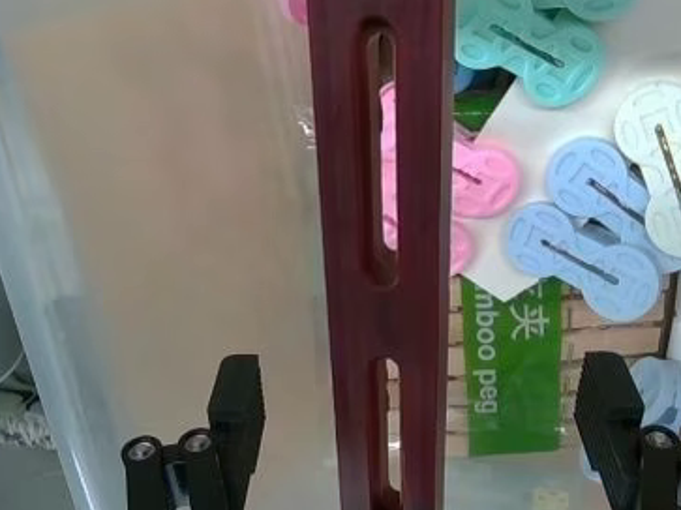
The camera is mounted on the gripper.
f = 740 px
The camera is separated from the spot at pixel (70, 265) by 172 mm.
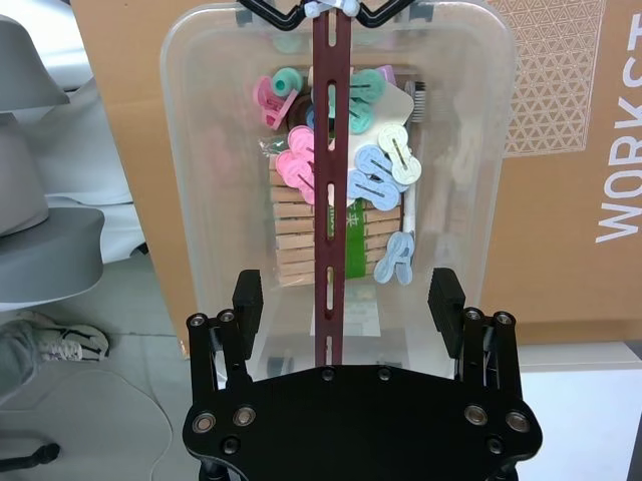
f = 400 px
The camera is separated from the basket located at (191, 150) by 228 mm.
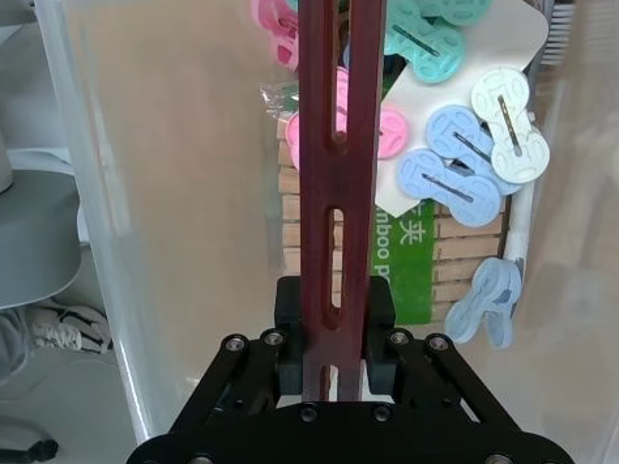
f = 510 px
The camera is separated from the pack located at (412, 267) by 278 mm.
